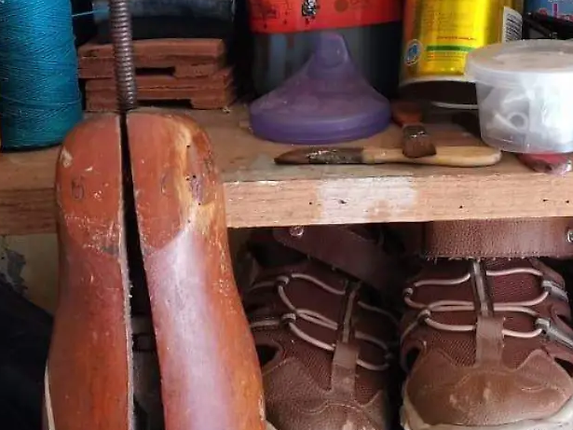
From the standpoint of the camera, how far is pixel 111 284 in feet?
1.83

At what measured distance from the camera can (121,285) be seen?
1.83 feet

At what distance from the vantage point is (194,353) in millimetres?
564

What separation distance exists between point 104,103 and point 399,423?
0.29 m

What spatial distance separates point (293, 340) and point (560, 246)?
0.62ft

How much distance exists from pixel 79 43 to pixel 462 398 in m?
0.37

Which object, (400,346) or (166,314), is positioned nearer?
(166,314)

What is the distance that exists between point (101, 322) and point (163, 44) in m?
0.28

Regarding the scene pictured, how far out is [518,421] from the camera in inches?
26.9

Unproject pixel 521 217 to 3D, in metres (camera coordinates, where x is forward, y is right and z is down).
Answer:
(0.66, 0.14, 0.00)

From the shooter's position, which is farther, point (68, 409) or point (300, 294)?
point (300, 294)

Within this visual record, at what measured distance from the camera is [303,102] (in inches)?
28.6

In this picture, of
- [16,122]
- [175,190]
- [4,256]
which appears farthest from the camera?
[4,256]

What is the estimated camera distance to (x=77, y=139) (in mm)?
554

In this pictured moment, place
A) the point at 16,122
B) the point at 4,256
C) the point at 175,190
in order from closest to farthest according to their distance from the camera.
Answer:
the point at 175,190 → the point at 16,122 → the point at 4,256

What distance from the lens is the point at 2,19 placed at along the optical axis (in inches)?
27.9

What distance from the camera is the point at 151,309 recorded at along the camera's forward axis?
56cm

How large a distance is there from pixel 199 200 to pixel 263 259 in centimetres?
37

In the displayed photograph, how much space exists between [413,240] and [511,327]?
131 mm

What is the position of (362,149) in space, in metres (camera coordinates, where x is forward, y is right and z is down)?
(0.66, 0.04, -0.04)

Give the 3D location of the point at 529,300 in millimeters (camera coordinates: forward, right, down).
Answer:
(762, 162, 58)

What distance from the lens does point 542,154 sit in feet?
2.10

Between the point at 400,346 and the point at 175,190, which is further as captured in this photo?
the point at 400,346
